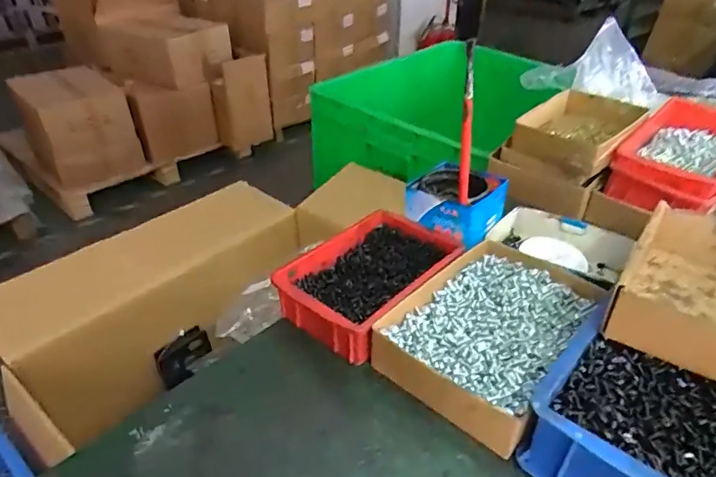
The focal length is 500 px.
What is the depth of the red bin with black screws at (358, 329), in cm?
57.3
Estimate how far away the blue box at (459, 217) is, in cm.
61.6
